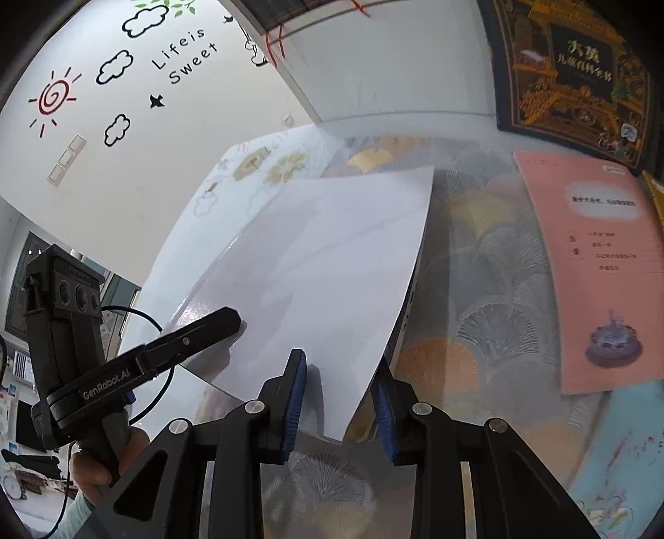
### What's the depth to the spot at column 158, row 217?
Estimated at 105.4 centimetres.

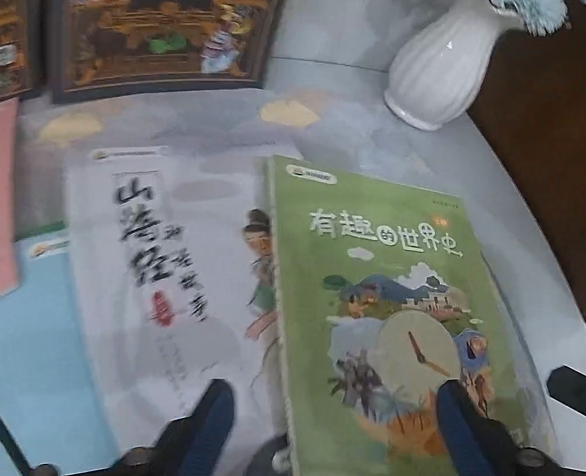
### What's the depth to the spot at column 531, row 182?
Estimated at 35.8 centimetres.

